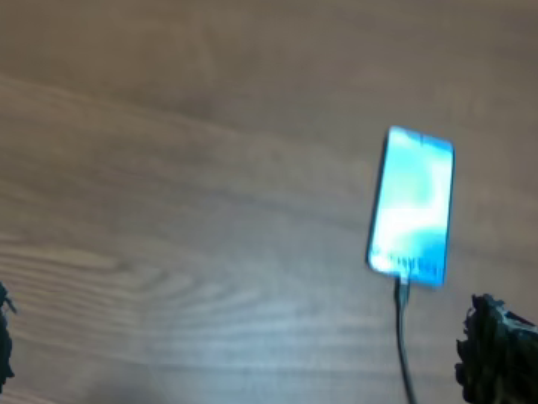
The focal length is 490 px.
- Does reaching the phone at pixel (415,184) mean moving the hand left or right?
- right
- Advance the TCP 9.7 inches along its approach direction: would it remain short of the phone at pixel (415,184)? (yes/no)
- yes
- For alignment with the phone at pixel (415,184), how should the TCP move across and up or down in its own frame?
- right 7.1 inches, then down 6.9 inches
